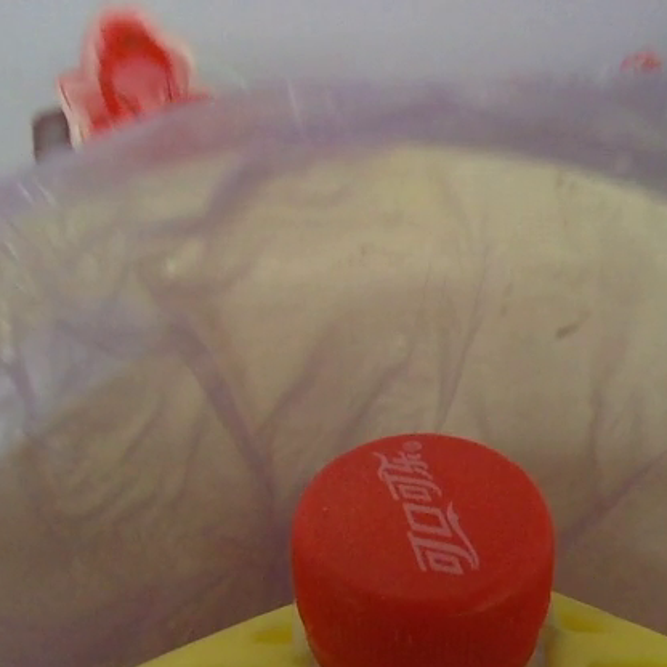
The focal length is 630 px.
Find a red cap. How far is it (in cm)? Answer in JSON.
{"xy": [424, 533], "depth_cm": 6.4}
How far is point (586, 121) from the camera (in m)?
0.16
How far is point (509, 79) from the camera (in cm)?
30.2
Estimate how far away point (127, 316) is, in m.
0.15
